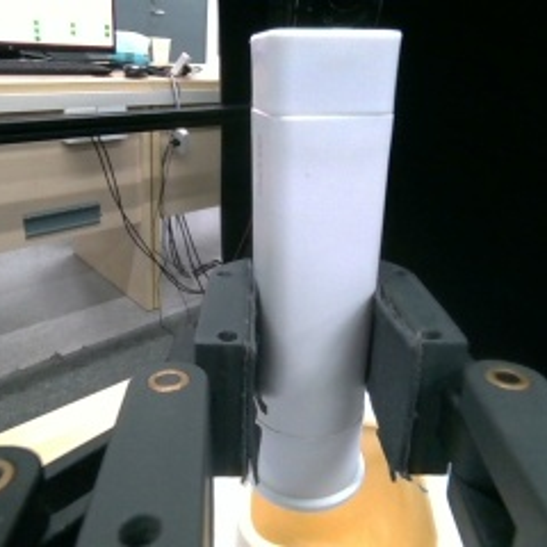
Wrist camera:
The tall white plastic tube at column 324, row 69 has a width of 0.9 in.
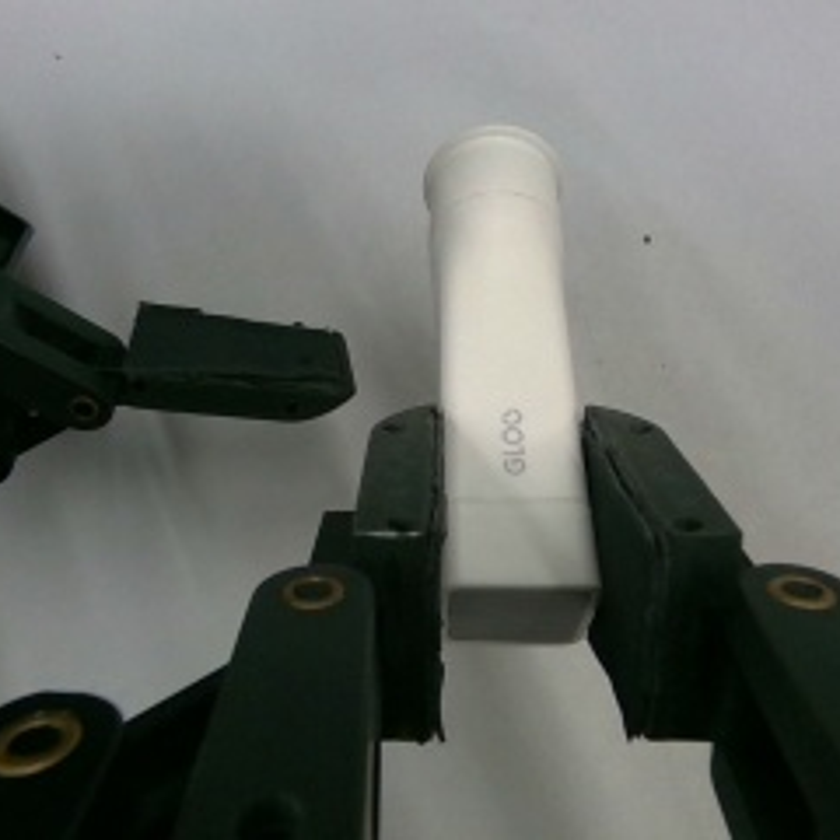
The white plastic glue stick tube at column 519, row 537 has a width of 0.6 in.
